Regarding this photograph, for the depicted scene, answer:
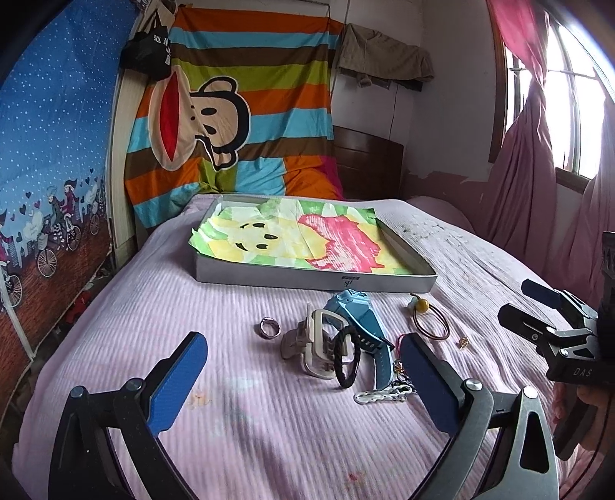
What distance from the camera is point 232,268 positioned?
242 millimetres

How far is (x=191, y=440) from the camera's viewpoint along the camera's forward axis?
101 millimetres

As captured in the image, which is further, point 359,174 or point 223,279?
point 359,174

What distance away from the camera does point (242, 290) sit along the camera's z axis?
0.25 metres

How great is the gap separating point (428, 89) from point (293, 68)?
1070mm

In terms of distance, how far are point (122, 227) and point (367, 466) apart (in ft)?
4.80

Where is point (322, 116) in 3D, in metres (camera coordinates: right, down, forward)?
(0.124, -1.017, 1.348)

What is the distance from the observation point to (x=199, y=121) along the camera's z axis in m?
1.08

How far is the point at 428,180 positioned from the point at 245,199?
1507 mm

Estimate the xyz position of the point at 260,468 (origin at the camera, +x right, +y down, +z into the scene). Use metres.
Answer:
(-0.026, 0.119, 0.102)

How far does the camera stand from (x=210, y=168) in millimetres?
1142

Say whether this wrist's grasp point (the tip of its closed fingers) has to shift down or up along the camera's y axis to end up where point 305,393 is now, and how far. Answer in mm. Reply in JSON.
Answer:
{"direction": "down", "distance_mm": 59}

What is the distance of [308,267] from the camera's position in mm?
327

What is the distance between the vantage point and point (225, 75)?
109.3 cm

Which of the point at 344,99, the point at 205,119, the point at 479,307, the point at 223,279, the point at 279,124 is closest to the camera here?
the point at 223,279

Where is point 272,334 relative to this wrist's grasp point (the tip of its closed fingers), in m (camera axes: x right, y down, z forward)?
(-0.028, 0.025, 0.079)

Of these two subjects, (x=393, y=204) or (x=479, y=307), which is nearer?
(x=479, y=307)

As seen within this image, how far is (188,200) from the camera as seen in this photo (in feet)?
3.55

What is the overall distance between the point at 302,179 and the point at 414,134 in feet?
3.65

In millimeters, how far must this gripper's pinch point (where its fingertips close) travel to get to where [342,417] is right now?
79

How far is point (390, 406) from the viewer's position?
6.48 inches

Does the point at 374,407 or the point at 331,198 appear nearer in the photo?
the point at 374,407

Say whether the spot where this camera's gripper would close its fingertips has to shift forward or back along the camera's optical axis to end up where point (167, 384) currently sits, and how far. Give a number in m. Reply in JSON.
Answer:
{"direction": "back", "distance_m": 0.062}

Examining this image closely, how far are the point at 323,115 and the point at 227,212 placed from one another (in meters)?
1.34

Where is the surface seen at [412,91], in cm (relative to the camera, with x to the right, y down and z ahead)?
(92.4, -149.9, 143.4)

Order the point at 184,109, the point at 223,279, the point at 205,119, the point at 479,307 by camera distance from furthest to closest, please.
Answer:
the point at 205,119 → the point at 184,109 → the point at 479,307 → the point at 223,279

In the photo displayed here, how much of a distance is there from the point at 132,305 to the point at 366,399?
21.7cm
